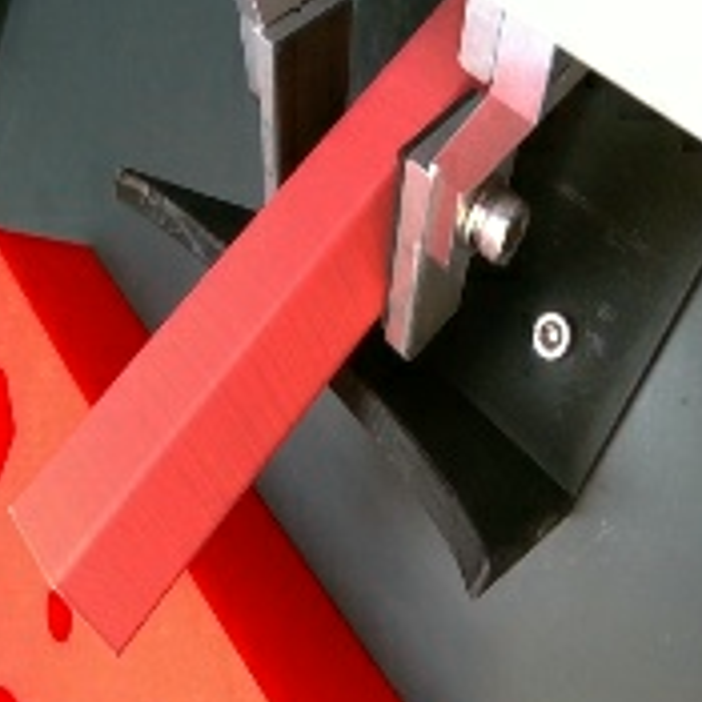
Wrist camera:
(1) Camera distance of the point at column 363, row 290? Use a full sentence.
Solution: The estimated depth of the point at column 363, row 290 from the camera is 14 cm.
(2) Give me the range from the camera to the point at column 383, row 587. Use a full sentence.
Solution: The depth of the point at column 383, row 587 is 21 cm.
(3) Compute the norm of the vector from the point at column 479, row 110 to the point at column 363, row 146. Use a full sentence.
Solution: The point at column 479, row 110 and the point at column 363, row 146 are 3 cm apart.
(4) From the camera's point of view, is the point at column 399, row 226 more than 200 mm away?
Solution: no
